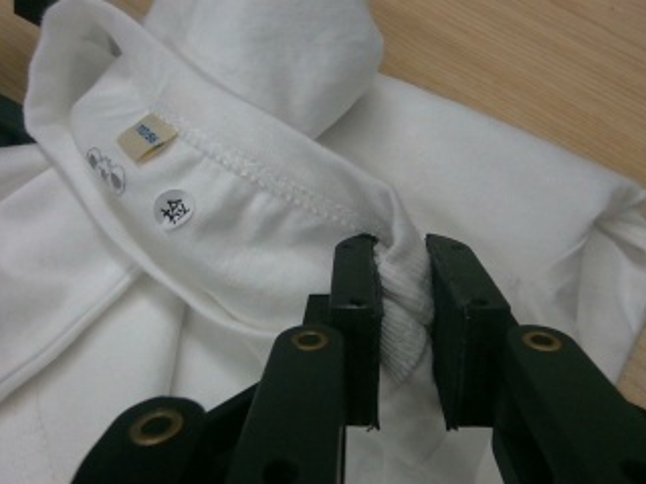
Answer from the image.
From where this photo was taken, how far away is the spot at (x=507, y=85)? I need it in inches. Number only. 7.0
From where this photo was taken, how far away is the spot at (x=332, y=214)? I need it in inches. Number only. 4.1
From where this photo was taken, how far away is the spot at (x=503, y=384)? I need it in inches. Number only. 2.7
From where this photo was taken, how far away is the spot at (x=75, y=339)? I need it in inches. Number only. 5.2
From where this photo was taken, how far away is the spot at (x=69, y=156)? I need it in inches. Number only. 5.2
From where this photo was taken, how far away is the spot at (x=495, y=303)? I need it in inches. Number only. 2.9
